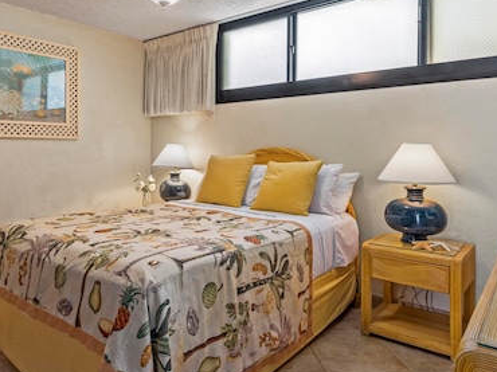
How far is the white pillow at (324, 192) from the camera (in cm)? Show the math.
Endpoints: (332, 163), (320, 213)
Actual span: about 36.8 cm
Span in pixels = sqrt((332 - 320)^2 + (213 - 163)^2) = 51 px
Focal length: about 390 px
Distance = focal length * actual span / span in pixels = 390 * 36.8 / 51 = 281.4 cm
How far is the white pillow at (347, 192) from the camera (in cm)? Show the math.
Endpoints: (351, 172), (335, 213)
Actual span: about 32.2 cm
Span in pixels = sqrt((351 - 335)^2 + (213 - 172)^2) = 44 px
Distance = focal length * actual span / span in pixels = 390 * 32.2 / 44 = 285.4 cm
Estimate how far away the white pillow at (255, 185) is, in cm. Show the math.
Endpoints: (260, 164), (248, 206)
Actual span: about 36.1 cm
Span in pixels = sqrt((260 - 248)^2 + (206 - 164)^2) = 44 px
Distance = focal length * actual span / span in pixels = 390 * 36.1 / 44 = 320.0 cm
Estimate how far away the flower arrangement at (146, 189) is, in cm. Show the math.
Endpoints: (148, 174), (148, 205)
Actual span: about 34.7 cm
Span in pixels = 205 - 174 = 31 px
Distance = focal length * actual span / span in pixels = 390 * 34.7 / 31 = 436.5 cm
